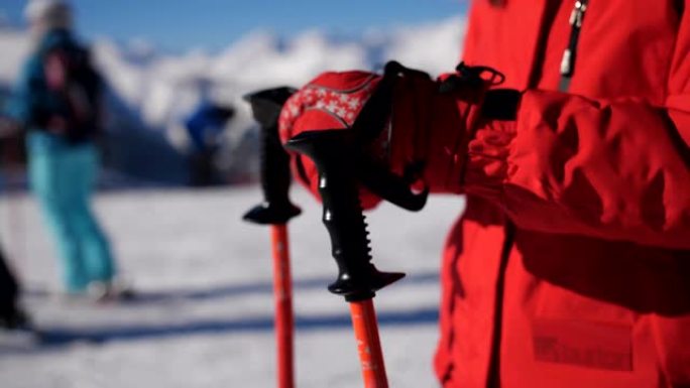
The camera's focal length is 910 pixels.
In real life, the black backpack at (74,93) is about 46 cm long.
To fit around the black backpack at (74,93), the fingers should spread 24 cm.
